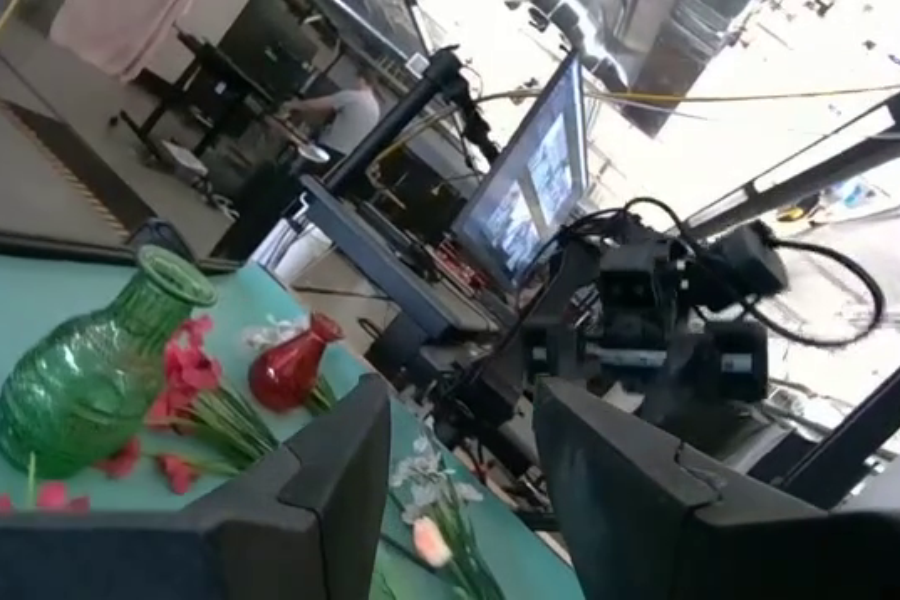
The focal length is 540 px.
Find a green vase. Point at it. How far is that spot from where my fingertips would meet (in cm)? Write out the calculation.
Where the fingertips would meet: at (467, 398), depth ≈ 11.0 cm
Green vase: at (82, 387), depth ≈ 28.1 cm
Forward = object depth - fingertip depth = 28.1 - 11.0 = 17.1 cm
Right of the fingertips ≈ -18.4 cm
Down from the fingertips ≈ 2.5 cm
Total distance = sqrt(forward^2 + right^2 + down^2) = sqrt(17.1^2 + (-18.4)^2 + 2.5^2) = 25.2 cm
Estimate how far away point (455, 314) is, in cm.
107.3
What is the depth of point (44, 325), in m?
0.396
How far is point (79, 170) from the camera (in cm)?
307.8
